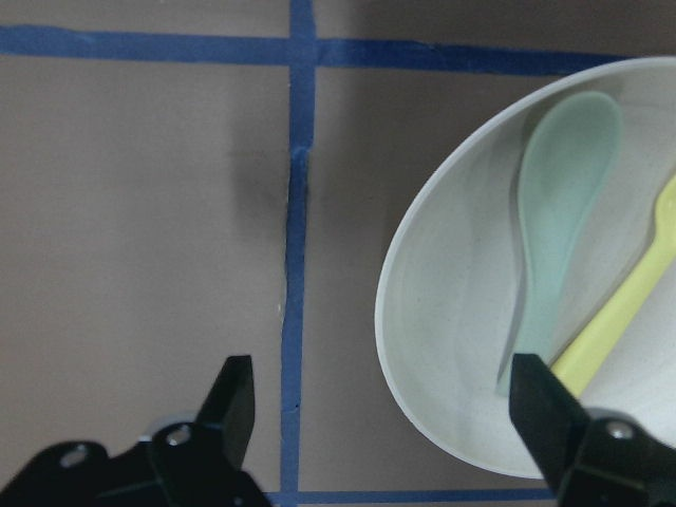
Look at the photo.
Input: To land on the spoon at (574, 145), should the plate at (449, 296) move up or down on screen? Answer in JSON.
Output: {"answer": "up"}
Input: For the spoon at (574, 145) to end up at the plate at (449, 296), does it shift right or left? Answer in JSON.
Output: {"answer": "left"}
